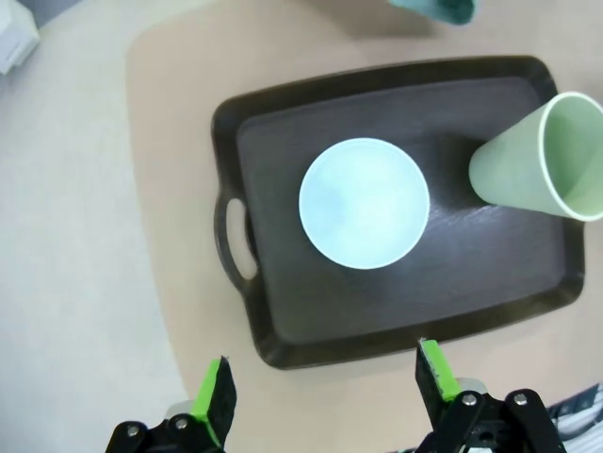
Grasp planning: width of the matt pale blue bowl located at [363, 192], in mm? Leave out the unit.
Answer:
131
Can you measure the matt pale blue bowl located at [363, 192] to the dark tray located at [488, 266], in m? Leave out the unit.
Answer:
0.179
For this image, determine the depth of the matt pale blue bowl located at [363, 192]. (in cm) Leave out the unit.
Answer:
33.4
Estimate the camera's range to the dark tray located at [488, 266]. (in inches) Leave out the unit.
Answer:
14.1
